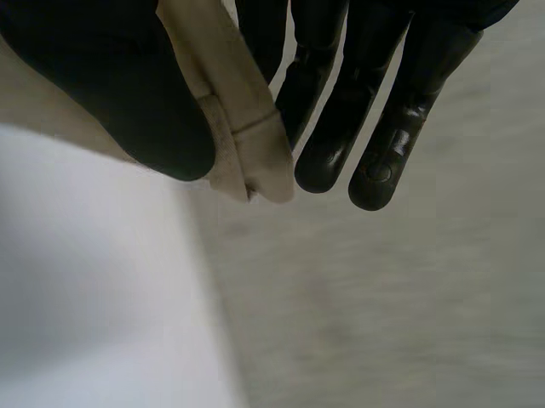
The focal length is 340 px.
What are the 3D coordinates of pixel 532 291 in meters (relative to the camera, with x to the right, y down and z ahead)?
(0.323, 0.110, 0.407)

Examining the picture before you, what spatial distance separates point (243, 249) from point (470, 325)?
31.5 centimetres

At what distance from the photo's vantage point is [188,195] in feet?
1.77

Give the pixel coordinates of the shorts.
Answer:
(230,127)

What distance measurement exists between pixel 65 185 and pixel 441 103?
47.6cm

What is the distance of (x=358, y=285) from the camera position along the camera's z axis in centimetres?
45.7

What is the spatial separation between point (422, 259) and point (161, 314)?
1.094ft

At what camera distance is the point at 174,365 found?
355 mm

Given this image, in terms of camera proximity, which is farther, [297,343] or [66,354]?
[297,343]

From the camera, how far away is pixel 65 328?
24.2 cm

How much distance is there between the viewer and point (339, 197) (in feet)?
1.58

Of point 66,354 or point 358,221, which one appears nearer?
point 66,354

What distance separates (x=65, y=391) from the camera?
225 millimetres

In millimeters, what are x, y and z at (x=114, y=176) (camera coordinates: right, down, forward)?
(-176, -28, 380)

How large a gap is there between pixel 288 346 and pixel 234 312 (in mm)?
90

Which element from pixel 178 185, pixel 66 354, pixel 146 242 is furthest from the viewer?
pixel 178 185

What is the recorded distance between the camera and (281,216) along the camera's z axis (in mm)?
499

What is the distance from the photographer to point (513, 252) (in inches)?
16.49
